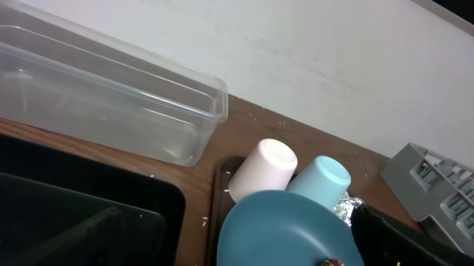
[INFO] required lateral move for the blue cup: Right
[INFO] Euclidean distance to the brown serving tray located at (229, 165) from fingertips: 29cm
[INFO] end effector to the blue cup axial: 18cm
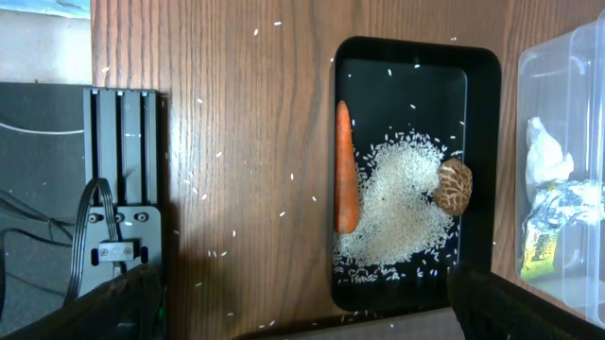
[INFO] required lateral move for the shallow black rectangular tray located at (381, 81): Right
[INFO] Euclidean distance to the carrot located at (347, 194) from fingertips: 22cm
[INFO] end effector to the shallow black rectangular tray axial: 27cm
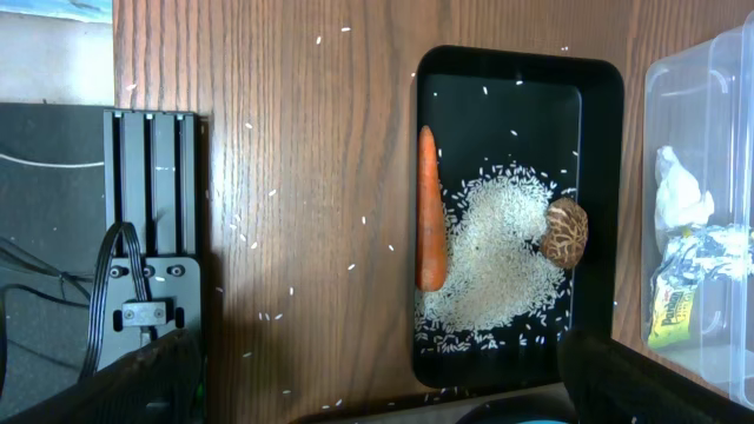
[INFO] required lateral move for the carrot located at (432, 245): Right
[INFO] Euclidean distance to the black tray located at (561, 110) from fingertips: 33cm
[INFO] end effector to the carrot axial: 20cm
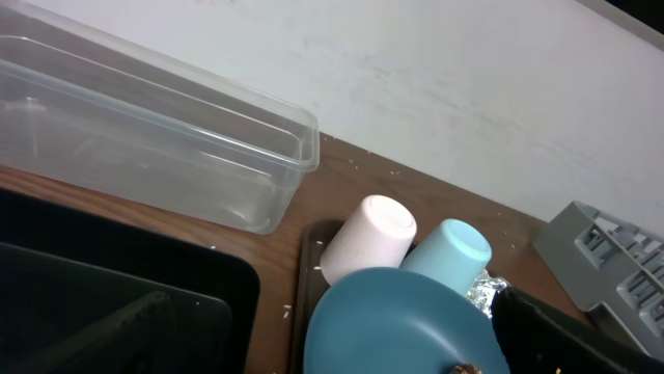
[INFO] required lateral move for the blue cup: Right
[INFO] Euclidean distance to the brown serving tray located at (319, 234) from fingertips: 28cm
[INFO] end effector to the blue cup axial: 18cm
